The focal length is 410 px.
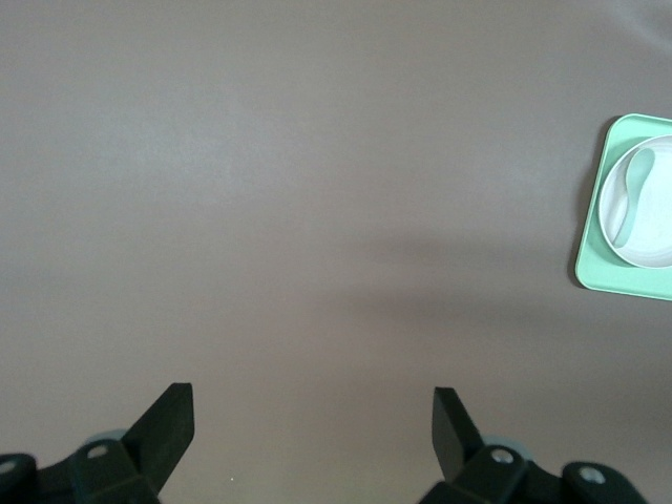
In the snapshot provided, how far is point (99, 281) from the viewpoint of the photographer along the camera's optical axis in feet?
1.970

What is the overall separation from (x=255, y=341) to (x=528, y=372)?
0.438 metres

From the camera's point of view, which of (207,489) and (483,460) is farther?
(207,489)

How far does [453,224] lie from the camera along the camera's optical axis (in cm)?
61.4

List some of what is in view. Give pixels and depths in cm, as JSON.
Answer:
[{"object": "plate", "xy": [656, 226], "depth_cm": 62.5}]

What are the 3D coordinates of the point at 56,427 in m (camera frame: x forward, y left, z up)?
(0.628, 0.441, -0.267)

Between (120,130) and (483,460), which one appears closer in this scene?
(483,460)

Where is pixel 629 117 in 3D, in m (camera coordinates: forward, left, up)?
(0.600, -0.432, 0.208)

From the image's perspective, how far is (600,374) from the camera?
659mm

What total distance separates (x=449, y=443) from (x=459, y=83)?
57.2 centimetres

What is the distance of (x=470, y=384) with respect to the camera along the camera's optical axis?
65.1cm

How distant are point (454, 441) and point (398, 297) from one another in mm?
507

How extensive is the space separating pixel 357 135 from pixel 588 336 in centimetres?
48.6

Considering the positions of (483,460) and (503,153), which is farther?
(503,153)

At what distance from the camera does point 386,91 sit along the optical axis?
0.583 m

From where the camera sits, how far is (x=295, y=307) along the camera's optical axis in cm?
62.0

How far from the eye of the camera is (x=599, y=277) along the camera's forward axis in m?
0.635

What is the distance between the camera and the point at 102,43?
1.824ft
